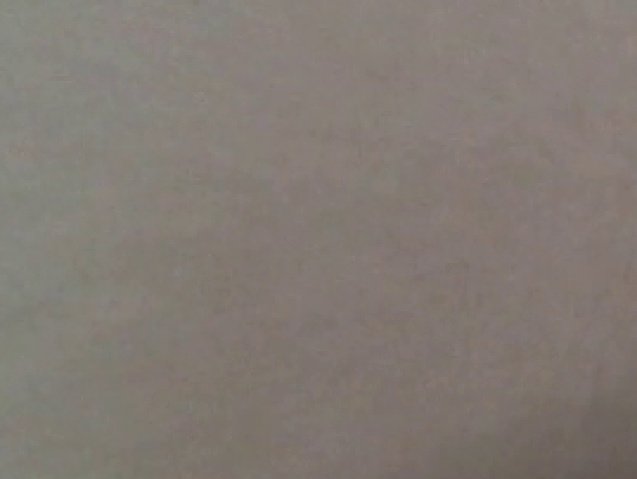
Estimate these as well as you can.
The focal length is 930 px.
measured depth of the point at 256,446 ... 2.8 in.
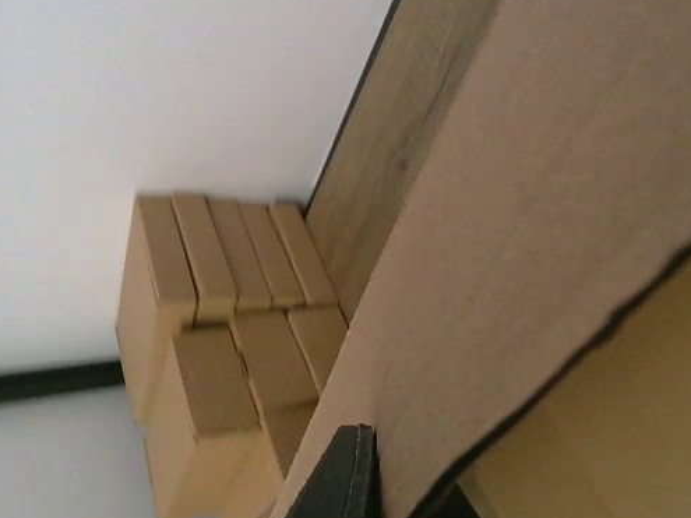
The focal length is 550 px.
measured depth of the point at 359,131 ... 19.2 in.
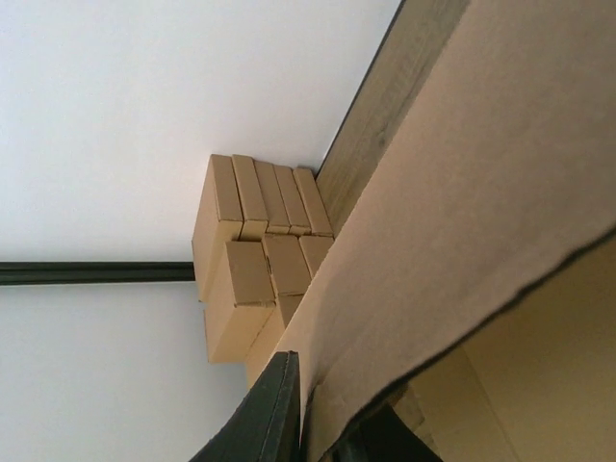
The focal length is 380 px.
measured depth of the point at 128,304 ... 26.4 in.
